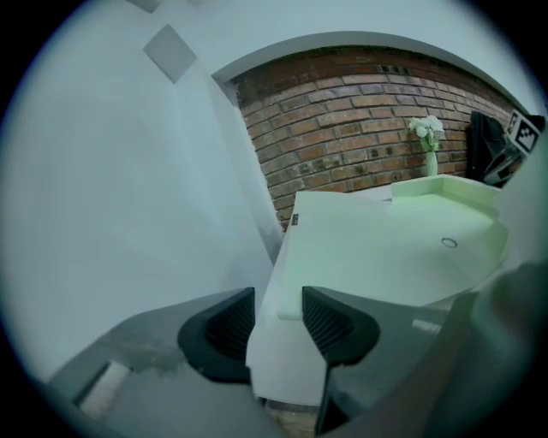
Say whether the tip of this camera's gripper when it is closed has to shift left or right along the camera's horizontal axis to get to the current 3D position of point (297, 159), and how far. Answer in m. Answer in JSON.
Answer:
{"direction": "right", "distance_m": 0.080}

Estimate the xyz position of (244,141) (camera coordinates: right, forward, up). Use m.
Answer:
(-0.130, 0.463, 0.329)

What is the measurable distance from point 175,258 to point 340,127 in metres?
0.726

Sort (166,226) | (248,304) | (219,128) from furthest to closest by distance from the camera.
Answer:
(219,128) → (166,226) → (248,304)

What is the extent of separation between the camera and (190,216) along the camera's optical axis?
0.335 m

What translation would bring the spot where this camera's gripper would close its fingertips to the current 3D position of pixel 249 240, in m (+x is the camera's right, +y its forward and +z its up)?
(-0.106, 0.348, -0.012)

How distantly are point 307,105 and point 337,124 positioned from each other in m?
0.146

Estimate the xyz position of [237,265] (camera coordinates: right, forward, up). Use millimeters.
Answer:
(-140, 439, -153)

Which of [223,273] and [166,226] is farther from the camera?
[223,273]

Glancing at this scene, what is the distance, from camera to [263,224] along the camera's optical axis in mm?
509

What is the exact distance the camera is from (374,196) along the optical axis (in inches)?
15.94

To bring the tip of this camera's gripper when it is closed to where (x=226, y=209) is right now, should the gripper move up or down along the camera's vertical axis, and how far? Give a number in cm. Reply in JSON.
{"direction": "up", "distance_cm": 9.9}

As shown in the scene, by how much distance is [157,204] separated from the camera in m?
0.249

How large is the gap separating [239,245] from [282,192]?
30.3 centimetres

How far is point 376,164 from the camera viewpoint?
0.451 metres

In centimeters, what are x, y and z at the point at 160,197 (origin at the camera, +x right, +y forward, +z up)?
(-29.4, 25.9, 6.5)

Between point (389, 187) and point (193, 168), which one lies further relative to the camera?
point (389, 187)

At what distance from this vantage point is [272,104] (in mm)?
440

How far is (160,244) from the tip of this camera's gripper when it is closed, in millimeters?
314

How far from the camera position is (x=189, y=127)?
337 mm

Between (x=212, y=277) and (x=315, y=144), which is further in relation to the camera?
(x=315, y=144)

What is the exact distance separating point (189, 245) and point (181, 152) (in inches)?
11.32

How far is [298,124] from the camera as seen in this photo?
0.457 metres

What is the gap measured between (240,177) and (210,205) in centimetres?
13.7

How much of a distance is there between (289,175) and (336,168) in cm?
20.1

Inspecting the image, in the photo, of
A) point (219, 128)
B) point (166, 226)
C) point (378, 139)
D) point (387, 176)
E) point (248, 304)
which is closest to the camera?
point (248, 304)

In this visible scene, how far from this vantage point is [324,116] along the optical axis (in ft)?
1.396
